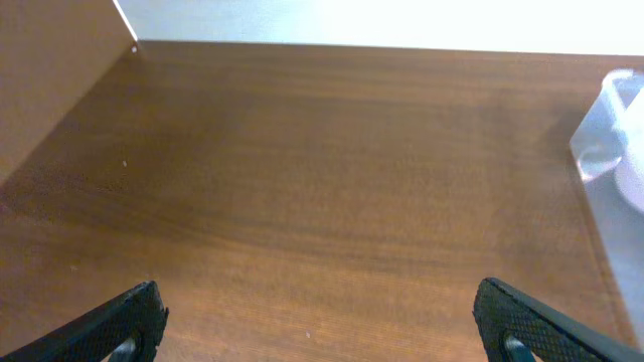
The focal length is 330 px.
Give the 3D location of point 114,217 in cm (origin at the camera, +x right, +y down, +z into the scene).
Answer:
(-27.0, 4.6, 41.8)

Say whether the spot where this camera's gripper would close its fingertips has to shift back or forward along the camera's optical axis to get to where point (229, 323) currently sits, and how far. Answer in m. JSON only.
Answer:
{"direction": "forward", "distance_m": 0.232}

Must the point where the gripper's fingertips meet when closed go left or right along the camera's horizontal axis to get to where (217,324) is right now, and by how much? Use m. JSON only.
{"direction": "left", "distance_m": 0.106}

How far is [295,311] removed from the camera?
12.97 inches

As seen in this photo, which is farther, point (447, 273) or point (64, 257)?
point (64, 257)

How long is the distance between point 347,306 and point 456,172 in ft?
0.711

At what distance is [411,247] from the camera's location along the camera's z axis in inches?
14.14

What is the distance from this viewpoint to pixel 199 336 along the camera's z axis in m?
0.323

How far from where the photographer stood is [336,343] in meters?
0.308

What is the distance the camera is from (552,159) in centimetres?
41.2

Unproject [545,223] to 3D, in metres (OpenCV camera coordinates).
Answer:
(0.248, 0.047, 0.361)

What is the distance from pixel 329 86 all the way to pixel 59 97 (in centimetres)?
45.5

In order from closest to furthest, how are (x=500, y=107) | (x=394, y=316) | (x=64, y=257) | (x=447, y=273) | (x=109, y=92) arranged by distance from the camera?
1. (x=394, y=316)
2. (x=447, y=273)
3. (x=64, y=257)
4. (x=500, y=107)
5. (x=109, y=92)

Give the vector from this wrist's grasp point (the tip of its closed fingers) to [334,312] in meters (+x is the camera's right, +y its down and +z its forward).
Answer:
(0.012, 0.097, 0.230)

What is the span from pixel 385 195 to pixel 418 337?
162 millimetres

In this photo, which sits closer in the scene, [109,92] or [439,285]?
[439,285]

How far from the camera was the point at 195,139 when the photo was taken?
491mm

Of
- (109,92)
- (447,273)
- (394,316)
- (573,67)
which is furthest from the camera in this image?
(109,92)

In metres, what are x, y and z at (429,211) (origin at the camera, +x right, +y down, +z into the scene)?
(0.124, 0.035, 0.384)

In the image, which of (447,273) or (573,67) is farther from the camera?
(573,67)

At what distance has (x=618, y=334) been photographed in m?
0.292

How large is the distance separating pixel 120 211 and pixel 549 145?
570 mm

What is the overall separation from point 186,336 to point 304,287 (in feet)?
0.413

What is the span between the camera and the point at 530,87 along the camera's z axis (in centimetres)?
49.4

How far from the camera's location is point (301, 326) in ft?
1.051

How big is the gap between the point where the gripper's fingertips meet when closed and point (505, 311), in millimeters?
49

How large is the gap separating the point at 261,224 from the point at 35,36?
0.473m
